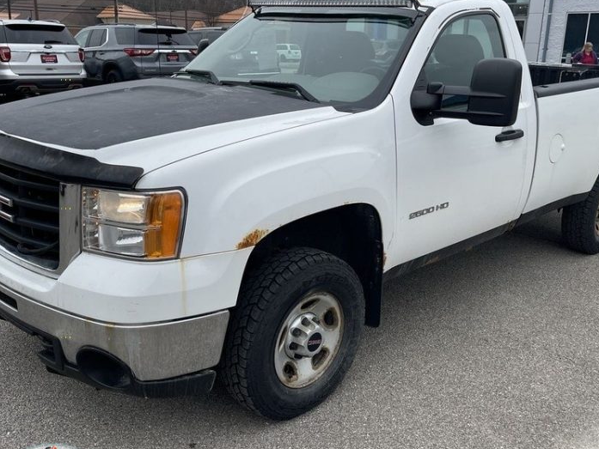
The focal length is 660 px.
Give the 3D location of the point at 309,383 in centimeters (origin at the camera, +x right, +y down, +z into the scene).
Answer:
(5, 74, 308)

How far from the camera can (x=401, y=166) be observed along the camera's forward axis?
3.19 m

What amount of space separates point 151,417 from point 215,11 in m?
74.4

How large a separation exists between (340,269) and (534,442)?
45.2 inches

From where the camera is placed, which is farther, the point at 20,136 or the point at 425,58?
the point at 425,58

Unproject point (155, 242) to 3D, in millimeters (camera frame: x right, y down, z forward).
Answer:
(-520, 65, 2376)

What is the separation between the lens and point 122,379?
2559 millimetres

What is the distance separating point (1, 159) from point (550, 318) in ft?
10.9

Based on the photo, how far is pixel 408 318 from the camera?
13.7 ft

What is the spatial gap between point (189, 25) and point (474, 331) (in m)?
69.3

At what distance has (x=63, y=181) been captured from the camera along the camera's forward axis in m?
2.47

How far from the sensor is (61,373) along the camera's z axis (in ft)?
8.65

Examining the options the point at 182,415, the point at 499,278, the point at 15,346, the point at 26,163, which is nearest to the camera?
the point at 26,163

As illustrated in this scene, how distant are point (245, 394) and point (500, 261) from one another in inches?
122

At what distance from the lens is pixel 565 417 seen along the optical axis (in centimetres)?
313

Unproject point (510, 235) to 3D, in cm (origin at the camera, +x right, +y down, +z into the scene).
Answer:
(189, 10, 591)

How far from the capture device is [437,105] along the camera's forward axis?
327 centimetres

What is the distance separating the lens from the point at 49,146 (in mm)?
2601

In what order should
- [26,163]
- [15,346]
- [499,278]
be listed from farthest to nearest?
[499,278]
[15,346]
[26,163]

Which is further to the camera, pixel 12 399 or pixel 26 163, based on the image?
pixel 12 399

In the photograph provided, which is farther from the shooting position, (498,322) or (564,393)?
(498,322)

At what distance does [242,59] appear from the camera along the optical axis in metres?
3.93

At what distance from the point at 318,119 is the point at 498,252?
3.07 m
